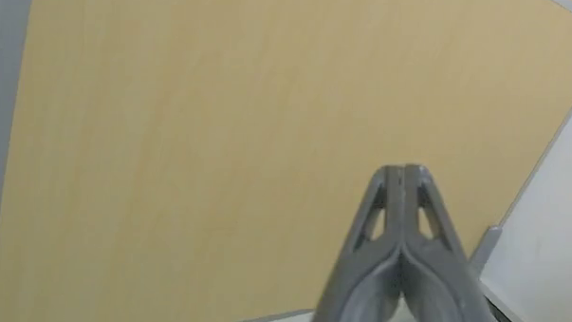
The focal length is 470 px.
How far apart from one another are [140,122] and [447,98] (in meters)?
0.474

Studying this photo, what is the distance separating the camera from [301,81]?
2.099 feet

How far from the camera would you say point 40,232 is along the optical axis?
61.4 cm

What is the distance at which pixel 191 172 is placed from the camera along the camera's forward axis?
0.650 metres

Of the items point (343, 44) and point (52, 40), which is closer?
point (52, 40)

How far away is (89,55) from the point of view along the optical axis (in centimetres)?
53.0

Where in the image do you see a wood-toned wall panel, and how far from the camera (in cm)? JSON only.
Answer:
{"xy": [186, 107], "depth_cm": 60.0}

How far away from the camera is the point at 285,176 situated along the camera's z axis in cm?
71.4

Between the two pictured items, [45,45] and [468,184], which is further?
[468,184]

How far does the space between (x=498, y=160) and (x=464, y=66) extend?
284 millimetres

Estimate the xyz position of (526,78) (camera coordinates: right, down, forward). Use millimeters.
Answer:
(465, -163, 831)

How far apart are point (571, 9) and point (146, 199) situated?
0.797 m

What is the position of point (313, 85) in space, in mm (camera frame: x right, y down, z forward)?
(38, -104, 652)

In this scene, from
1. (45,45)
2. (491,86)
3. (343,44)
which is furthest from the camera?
(491,86)

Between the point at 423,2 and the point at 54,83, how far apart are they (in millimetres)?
461

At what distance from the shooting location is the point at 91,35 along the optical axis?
0.520 metres

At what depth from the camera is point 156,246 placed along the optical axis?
0.689 metres

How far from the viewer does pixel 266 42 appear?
0.591 meters
